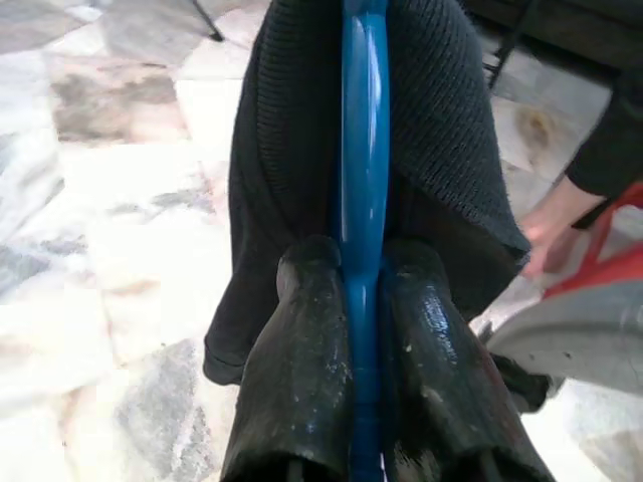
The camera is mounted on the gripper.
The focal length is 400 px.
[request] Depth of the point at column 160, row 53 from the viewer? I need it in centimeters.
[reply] 105.8 centimeters
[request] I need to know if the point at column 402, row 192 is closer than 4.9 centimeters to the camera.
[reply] No
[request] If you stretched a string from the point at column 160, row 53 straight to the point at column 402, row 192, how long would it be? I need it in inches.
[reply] 46.0 inches
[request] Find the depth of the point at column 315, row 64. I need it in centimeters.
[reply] 8.9 centimeters
